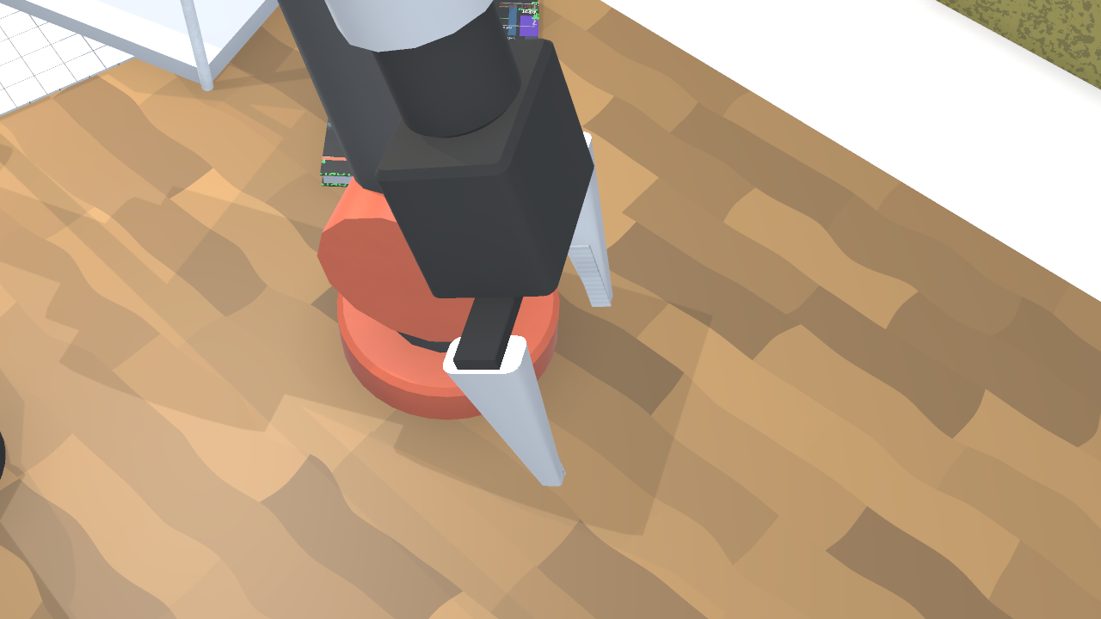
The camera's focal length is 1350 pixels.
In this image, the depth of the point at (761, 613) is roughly 0.766 meters.
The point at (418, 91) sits 0.408 meters from the camera.
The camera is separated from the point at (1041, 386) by 0.861 meters.
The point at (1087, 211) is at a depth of 1.759 meters.
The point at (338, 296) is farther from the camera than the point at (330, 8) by 0.447 meters.
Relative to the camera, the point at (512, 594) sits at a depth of 0.767 meters.
